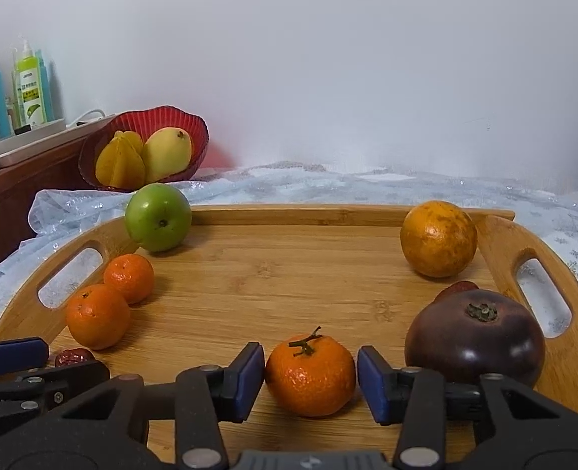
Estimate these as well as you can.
Point (293,140) has a depth from the camera of 0.66 meters.
Point (556,331) is at a depth of 0.17 meters.
Along the camera's viewing axis, point (59,110) is 0.74 meters out.
From the lens, point (500,159) is about 0.58 meters away.
